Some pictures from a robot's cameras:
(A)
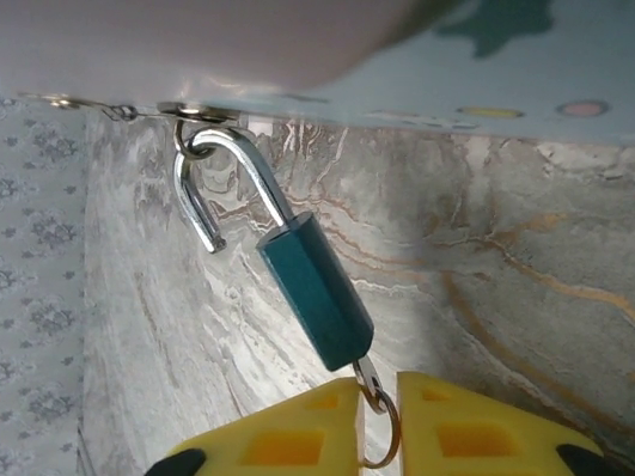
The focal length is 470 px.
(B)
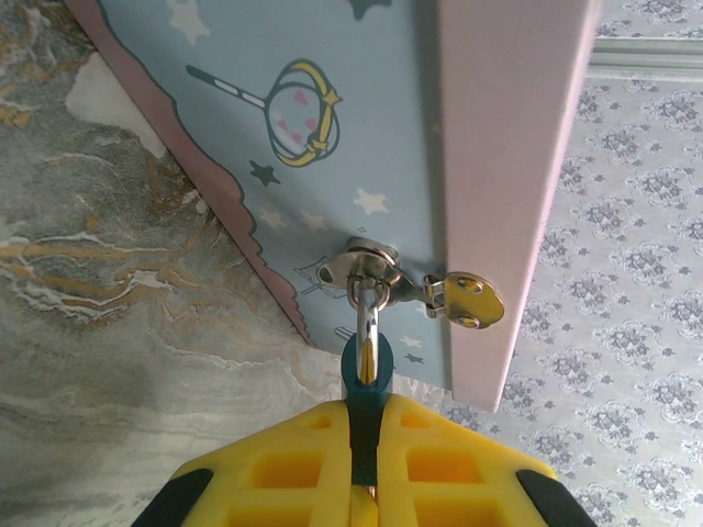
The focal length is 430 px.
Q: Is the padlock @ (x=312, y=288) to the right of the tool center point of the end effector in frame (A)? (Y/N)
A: N.
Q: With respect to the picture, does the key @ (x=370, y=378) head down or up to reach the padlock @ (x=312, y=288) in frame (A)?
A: Up.
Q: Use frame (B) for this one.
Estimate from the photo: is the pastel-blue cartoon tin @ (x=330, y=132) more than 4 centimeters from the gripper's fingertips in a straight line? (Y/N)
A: Y.
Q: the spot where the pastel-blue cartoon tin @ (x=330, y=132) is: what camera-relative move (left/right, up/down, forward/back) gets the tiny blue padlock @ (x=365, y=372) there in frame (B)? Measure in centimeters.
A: Left: 0.6 centimeters, up: 4.1 centimeters, back: 2.1 centimeters.
